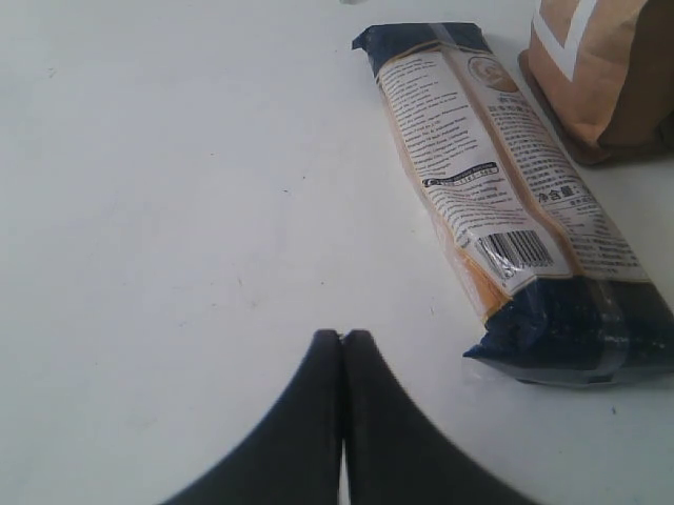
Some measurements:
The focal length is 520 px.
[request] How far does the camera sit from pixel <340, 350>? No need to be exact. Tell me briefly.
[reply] 10 centimeters or so.
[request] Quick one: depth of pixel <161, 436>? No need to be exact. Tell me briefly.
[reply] 23 centimeters, roughly.
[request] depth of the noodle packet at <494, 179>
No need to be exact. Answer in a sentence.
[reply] The noodle packet at <494, 179> sits about 26 centimeters away.
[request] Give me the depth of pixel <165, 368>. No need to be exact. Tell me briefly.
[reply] 25 centimeters, roughly.
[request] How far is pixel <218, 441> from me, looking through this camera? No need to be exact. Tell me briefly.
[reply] Roughly 23 centimeters from the viewpoint.
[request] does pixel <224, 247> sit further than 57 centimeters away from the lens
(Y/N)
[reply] N
